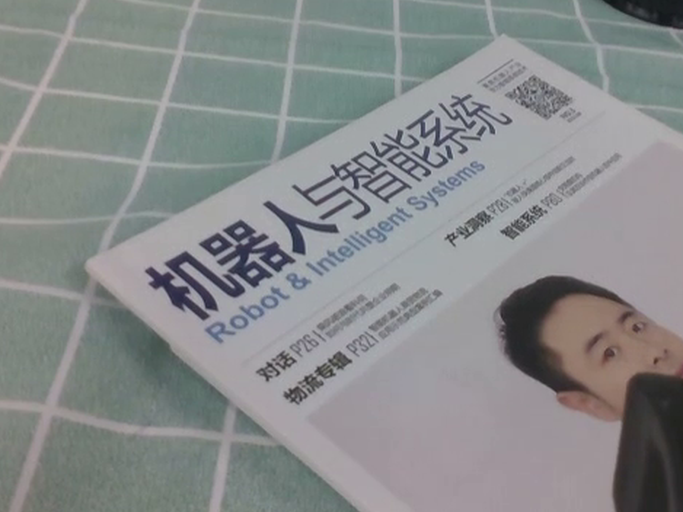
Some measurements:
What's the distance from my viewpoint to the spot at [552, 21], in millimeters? 458 millimeters
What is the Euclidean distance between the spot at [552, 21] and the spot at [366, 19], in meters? 0.100 meters
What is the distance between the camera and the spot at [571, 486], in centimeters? 23.3 centimeters
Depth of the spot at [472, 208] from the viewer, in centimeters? 31.3 centimeters
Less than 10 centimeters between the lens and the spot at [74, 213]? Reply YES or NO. NO
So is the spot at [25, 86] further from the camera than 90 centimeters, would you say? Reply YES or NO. NO
